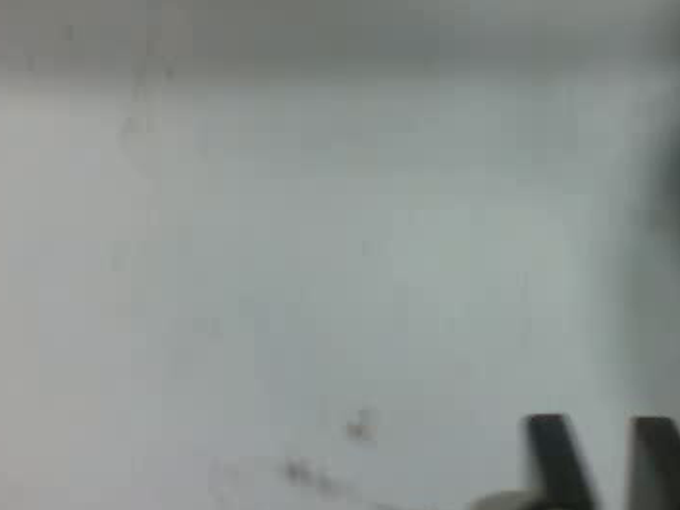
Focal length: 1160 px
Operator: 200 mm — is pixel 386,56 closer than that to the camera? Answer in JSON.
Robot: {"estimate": false}
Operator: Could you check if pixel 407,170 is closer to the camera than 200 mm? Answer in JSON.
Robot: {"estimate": false}
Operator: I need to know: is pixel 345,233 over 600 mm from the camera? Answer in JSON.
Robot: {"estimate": false}
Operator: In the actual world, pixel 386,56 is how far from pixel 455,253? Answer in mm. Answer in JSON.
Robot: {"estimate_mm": 59}
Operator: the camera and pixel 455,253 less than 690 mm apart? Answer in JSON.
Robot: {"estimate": true}
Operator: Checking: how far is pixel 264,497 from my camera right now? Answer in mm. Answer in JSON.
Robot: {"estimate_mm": 320}
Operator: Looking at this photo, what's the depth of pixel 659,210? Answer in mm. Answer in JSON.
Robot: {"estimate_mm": 315}
